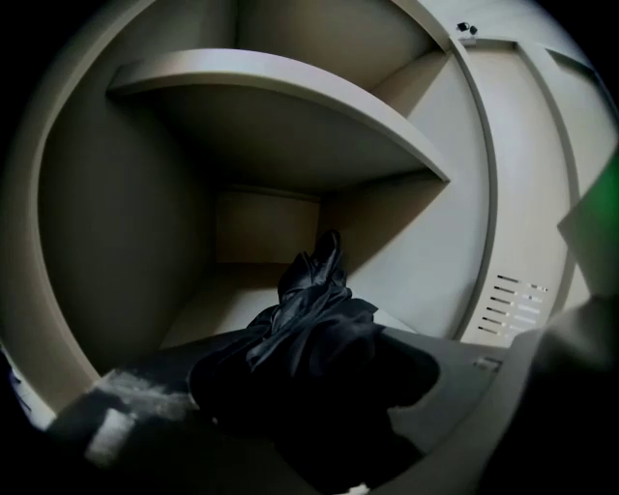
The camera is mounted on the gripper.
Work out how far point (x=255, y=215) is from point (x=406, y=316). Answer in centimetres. 38.7
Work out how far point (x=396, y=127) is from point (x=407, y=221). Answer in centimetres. 13.9
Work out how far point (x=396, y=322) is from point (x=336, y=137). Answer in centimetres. 24.4
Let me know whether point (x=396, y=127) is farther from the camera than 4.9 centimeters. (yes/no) Yes.
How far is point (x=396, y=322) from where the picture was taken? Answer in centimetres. 18.2
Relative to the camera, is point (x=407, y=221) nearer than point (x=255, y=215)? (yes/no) Yes.
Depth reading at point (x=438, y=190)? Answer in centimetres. 13.8
